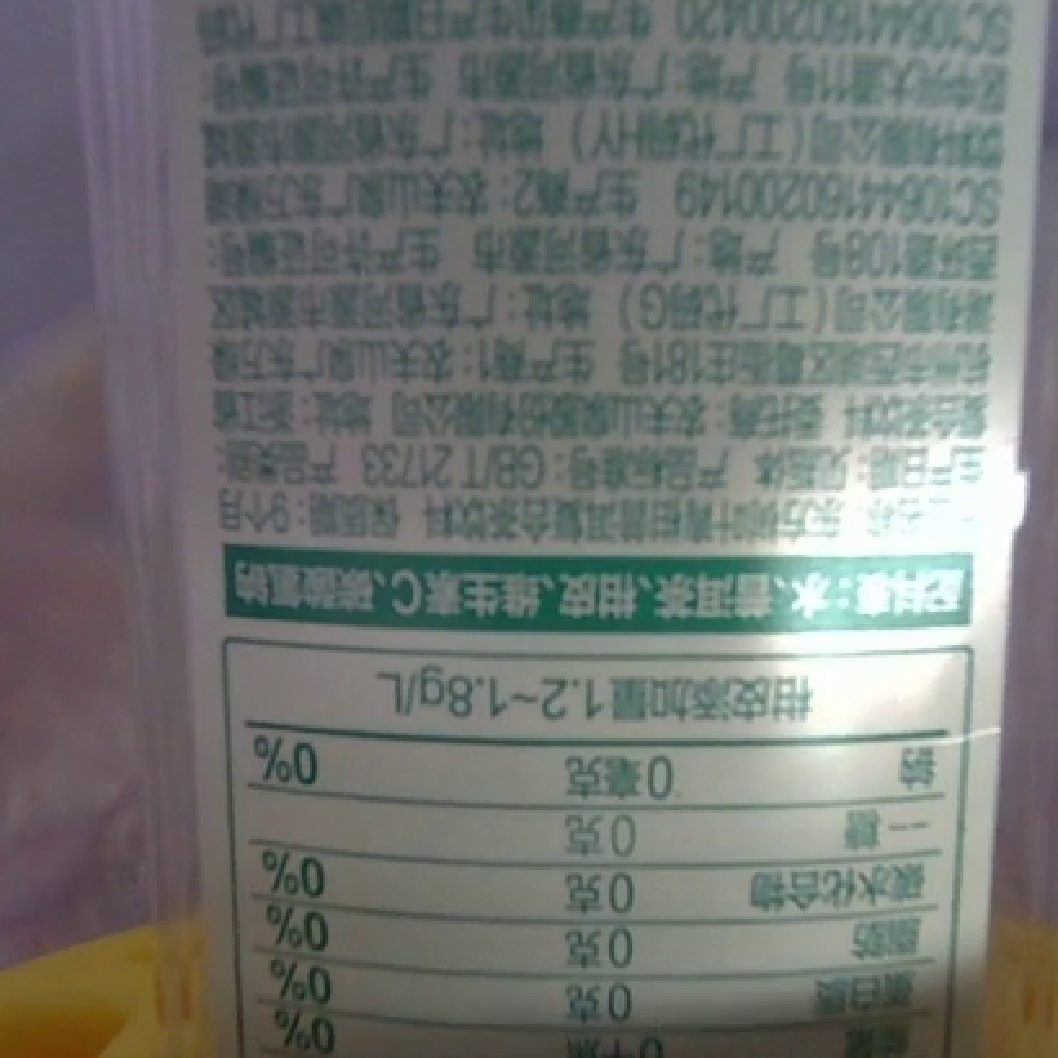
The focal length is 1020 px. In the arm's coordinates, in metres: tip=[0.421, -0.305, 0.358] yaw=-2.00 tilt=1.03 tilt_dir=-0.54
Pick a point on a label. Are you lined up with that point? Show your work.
Label: at (602, 279)
Going straight down, the gripper lands at: (600, 894)
Error right in the picture ~ -0.009 m
Error up in the picture ~ 0.023 m
Picture right, in the arm's axes = (cos(yaw), sin(yaw)) = (cos(-2.00), sin(-2.00)) = (-0.416, -0.909)
Picture up, in the arm's axes = (-sin(yaw), cos(yaw)) = (0.909, -0.416)
Move = error right * picture right + error up * picture up = -0.009 * (-0.416, -0.909) + 0.023 * (0.909, -0.416) = (0.025, -0.001) m
Goal = tip + move = (0.421, -0.305) + (0.025, -0.001) = (0.446, -0.306) m
Distance to move = sqrt(0.025**2 + (-0.001)**2) = 0.025 m
Lined up (within 0.02 m)? 0.025 >= 0.02, so no
